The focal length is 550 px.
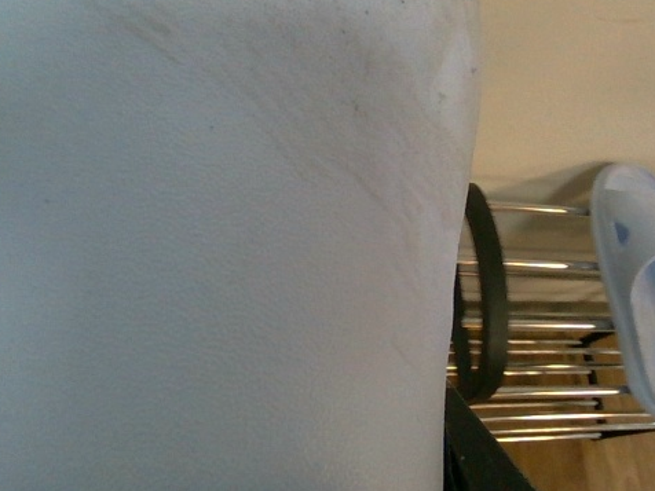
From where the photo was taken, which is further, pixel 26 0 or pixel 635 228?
pixel 635 228

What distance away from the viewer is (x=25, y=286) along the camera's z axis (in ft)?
0.210

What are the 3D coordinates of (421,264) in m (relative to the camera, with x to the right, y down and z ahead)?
(0.012, 0.002, 0.069)

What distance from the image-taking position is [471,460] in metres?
0.067

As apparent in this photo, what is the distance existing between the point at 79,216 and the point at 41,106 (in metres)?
0.015

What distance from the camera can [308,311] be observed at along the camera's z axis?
0.064 metres

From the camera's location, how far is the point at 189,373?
2.42 inches

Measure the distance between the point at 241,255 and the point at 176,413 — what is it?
19mm

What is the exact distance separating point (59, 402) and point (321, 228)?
0.035 metres

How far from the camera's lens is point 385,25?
0.239 feet

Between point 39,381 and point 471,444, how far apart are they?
5.2 cm

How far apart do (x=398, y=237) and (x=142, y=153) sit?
3.2 centimetres

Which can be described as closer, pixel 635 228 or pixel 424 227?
pixel 424 227

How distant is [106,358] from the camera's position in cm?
6.2

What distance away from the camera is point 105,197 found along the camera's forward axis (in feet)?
0.215

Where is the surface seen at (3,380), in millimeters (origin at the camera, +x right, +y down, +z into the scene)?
(-36, 15, 62)

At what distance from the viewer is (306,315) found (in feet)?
0.210

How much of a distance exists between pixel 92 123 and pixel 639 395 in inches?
18.73

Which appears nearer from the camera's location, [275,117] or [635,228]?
[275,117]

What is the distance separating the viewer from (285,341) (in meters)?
0.063

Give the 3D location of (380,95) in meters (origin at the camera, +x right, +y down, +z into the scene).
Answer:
(0.007, -0.019, 0.071)
